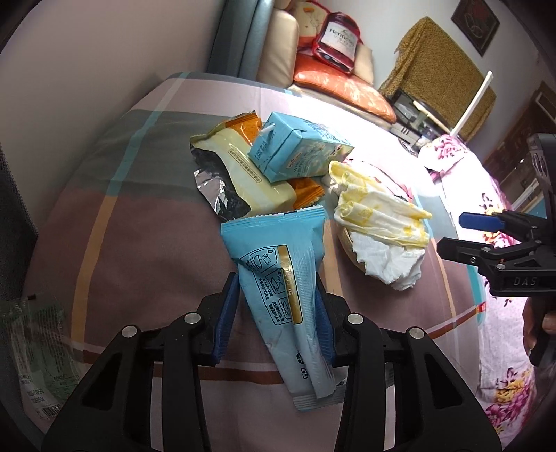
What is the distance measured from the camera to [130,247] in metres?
0.142

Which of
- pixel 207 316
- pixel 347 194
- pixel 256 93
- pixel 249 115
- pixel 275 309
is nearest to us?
pixel 207 316

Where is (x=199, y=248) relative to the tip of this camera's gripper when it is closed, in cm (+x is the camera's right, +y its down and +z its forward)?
(-5.6, -1.8, 2.9)

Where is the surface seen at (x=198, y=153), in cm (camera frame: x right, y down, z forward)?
(-7.4, -7.4, 19.9)

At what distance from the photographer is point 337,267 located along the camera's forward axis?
0.621 feet

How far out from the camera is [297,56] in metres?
0.894

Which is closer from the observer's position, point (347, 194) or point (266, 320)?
point (266, 320)

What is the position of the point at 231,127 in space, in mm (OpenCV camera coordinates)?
(-43, -108, 212)

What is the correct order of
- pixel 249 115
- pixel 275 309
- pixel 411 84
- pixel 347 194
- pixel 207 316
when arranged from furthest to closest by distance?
pixel 411 84
pixel 249 115
pixel 347 194
pixel 275 309
pixel 207 316

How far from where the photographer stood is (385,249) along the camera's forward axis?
6.50 inches

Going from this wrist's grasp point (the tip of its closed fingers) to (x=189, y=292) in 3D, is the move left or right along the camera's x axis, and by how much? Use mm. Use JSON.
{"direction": "left", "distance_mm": 58}

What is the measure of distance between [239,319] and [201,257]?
55 millimetres

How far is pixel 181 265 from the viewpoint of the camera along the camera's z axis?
0.487 ft

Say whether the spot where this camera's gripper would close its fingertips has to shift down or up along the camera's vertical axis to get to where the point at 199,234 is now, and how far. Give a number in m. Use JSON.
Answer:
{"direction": "up", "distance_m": 0.028}

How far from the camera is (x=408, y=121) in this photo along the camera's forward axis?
1.281 m

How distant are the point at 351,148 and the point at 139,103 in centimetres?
31.1

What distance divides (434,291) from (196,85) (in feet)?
1.612

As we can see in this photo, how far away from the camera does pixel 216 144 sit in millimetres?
192

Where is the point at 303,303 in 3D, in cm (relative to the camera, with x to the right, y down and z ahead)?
(1.7, 4.0, 10.5)

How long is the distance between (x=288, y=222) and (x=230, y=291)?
54mm

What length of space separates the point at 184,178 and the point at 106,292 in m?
0.126

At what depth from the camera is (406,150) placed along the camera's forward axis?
1.370 feet

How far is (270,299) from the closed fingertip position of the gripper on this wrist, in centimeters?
1.9

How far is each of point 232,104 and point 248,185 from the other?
19.4 centimetres

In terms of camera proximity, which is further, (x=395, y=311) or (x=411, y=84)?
(x=411, y=84)

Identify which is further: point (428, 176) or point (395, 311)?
point (428, 176)

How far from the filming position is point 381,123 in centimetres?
97.0
